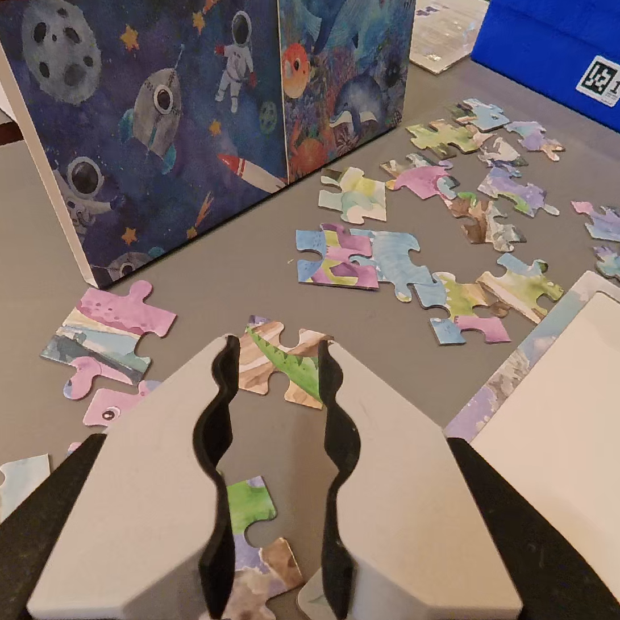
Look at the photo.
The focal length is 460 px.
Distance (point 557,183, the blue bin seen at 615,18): 17.7 cm
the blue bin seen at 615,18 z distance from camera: 47.7 cm
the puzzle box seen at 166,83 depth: 22.8 cm
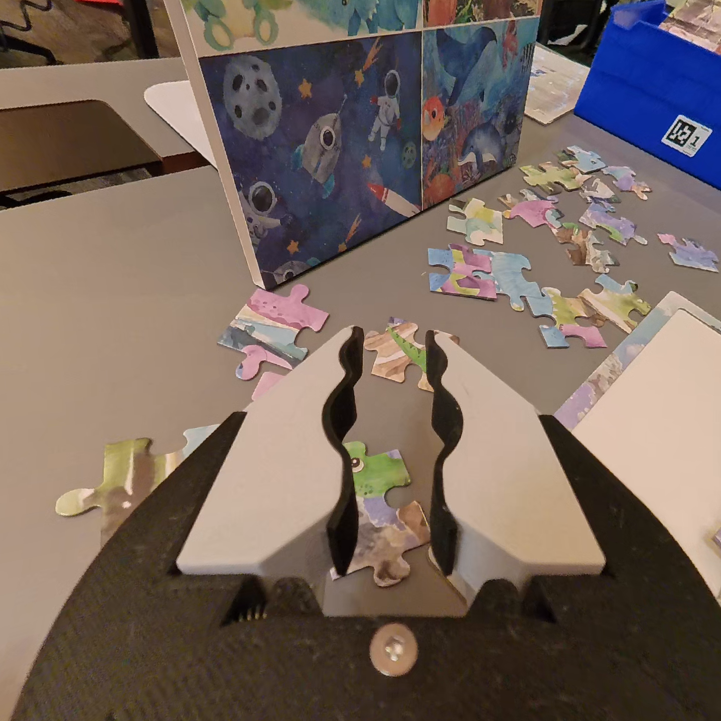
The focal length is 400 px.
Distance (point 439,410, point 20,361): 20.2 cm
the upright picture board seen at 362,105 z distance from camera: 24.2 cm
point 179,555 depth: 6.7 cm
